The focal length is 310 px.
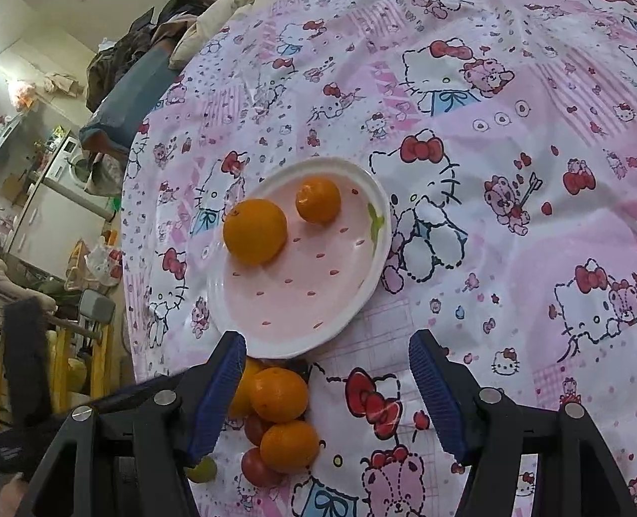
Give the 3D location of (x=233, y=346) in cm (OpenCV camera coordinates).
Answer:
(-3.1, 3.2, 10.6)

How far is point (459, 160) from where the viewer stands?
0.726 ft

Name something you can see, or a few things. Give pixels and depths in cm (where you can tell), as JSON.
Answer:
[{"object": "bedspread", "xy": [540, 175], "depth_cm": 18.6}, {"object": "pink plate", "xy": [305, 310], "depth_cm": 26.5}, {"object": "small mandarin", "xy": [318, 200], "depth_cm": 27.1}, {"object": "green fruit", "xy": [202, 470]}]

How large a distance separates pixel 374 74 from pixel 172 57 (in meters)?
0.676

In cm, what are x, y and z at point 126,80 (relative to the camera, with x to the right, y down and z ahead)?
(-45.1, -41.1, 53.0)

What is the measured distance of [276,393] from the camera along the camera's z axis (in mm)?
201

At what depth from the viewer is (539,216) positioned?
18.4 centimetres

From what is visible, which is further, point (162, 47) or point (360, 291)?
point (162, 47)

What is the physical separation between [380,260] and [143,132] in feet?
1.756

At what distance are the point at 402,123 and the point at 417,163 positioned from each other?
0.185ft

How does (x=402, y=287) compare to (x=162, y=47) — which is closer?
(x=402, y=287)

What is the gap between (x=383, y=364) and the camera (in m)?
0.204

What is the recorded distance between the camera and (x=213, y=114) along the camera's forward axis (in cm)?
49.2

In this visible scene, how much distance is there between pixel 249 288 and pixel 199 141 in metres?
0.319

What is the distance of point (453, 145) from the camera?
0.229m

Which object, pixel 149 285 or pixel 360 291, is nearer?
pixel 360 291

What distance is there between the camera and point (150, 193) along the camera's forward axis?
496mm

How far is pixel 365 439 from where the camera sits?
18.4 cm
